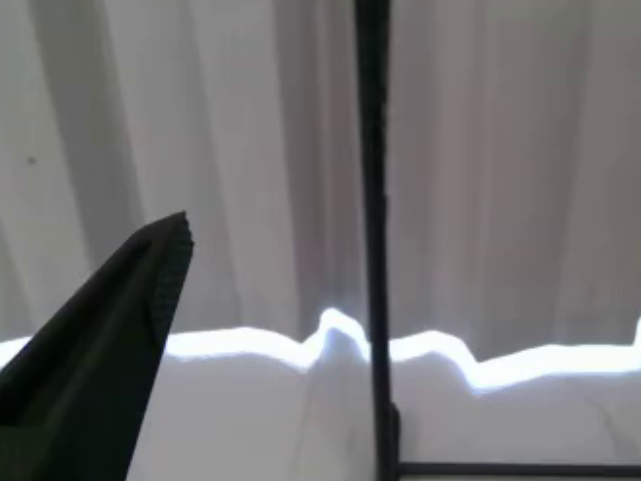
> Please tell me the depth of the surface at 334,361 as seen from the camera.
around 1199 mm
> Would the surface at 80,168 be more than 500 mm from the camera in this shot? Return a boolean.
true
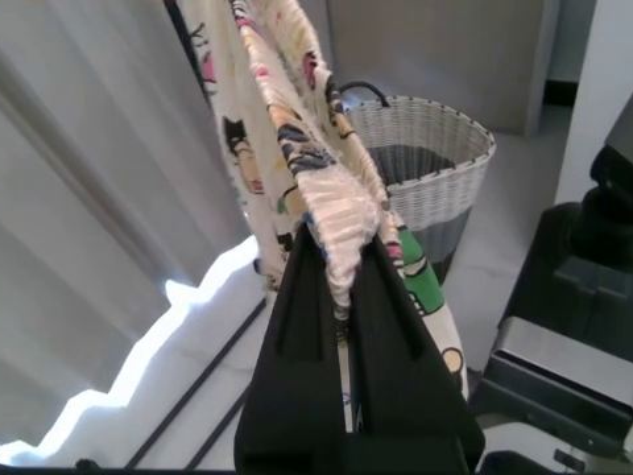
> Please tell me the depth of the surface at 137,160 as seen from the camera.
around 1109 mm
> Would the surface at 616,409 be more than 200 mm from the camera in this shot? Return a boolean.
true
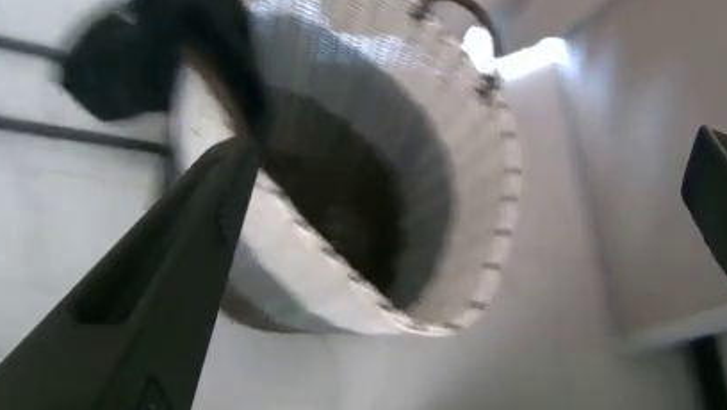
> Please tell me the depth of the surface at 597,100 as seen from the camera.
around 1318 mm
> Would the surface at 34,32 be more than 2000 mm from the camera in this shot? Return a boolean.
false
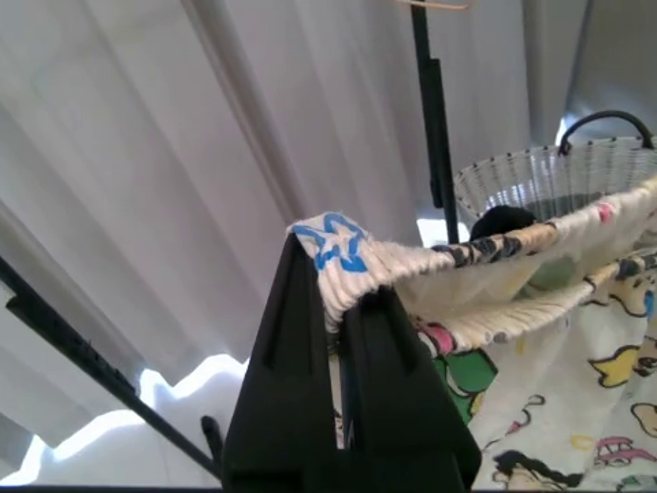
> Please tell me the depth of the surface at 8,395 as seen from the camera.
around 1059 mm
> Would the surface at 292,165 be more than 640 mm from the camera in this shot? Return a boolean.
true
